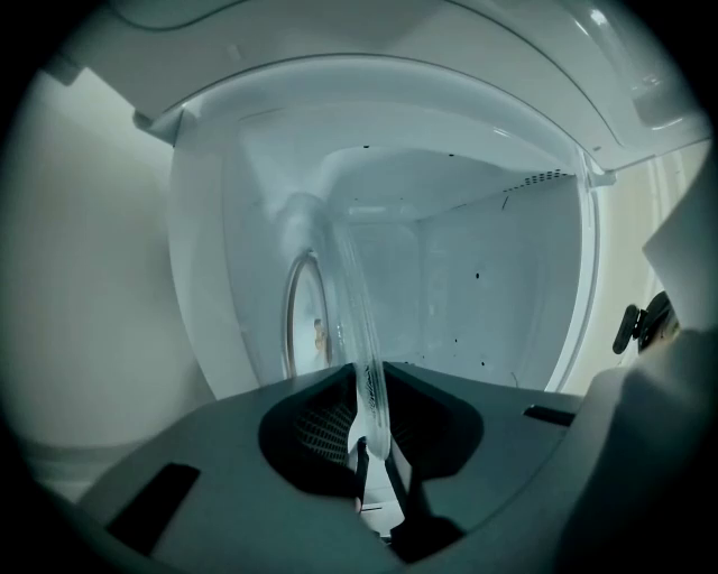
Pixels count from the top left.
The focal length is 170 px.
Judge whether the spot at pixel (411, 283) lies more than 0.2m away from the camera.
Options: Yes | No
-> Yes
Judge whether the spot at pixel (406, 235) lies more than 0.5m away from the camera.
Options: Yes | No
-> No
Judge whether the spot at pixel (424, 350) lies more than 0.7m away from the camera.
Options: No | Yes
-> No
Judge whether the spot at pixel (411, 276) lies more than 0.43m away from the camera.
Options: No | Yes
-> No
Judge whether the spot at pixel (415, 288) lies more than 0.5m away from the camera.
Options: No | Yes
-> No
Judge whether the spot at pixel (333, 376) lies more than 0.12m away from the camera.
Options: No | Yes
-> No
